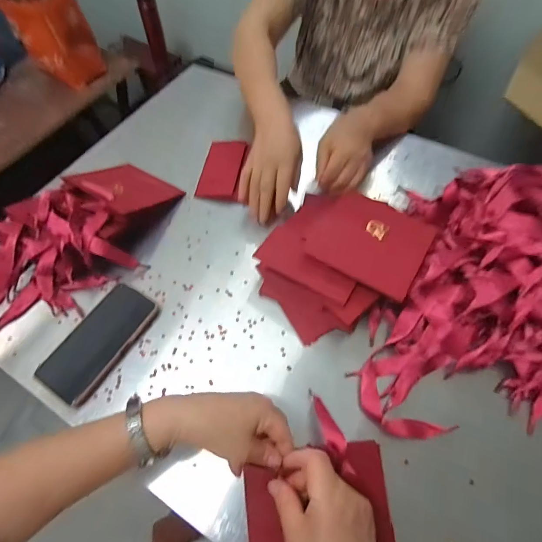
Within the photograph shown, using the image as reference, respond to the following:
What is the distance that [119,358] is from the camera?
1.433 feet

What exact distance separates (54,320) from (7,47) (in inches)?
61.22

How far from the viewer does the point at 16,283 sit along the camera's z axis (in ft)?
1.580

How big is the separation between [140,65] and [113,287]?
1.224 meters

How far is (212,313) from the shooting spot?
1.555 ft

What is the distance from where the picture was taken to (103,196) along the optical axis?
494 mm

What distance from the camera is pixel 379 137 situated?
26.52 inches

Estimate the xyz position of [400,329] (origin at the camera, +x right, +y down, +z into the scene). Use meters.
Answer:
(0.163, 0.074, 0.438)

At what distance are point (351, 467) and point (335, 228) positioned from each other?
29.7cm

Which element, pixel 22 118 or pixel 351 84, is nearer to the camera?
pixel 351 84

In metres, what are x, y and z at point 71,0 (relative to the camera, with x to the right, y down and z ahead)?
(-0.679, -0.919, 1.095)

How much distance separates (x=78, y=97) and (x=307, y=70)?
2.916 feet

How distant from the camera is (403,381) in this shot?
421 millimetres

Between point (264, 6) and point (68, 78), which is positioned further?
point (68, 78)

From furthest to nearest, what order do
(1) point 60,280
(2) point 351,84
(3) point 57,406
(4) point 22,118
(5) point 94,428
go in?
1. (4) point 22,118
2. (2) point 351,84
3. (1) point 60,280
4. (3) point 57,406
5. (5) point 94,428

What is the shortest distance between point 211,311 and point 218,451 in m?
0.206

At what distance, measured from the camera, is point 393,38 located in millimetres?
713

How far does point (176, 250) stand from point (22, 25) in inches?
42.80

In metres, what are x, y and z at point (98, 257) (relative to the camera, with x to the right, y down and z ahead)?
(-0.256, -0.020, 0.485)

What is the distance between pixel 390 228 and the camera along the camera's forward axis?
47.7 cm

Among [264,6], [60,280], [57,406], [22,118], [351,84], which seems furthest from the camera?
[22,118]

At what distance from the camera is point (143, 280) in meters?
0.495

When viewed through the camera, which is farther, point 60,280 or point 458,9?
point 458,9
